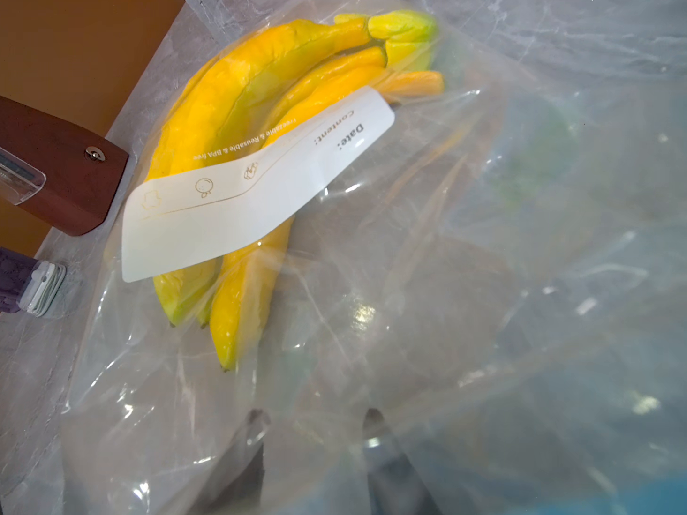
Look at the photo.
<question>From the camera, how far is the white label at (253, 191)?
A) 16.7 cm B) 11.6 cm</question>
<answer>A</answer>
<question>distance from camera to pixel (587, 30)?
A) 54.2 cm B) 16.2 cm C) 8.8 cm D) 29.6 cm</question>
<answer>B</answer>
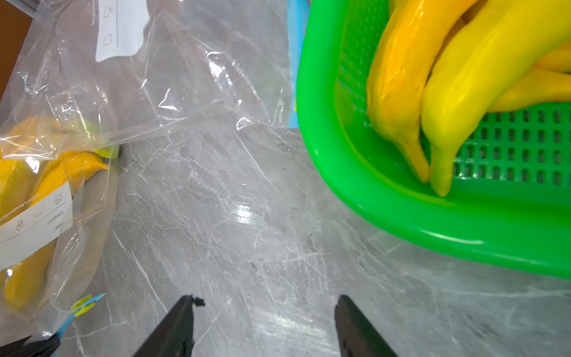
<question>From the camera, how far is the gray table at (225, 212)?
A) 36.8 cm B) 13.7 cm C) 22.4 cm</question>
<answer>C</answer>
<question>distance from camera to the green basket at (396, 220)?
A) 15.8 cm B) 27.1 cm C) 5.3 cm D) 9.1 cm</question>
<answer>D</answer>
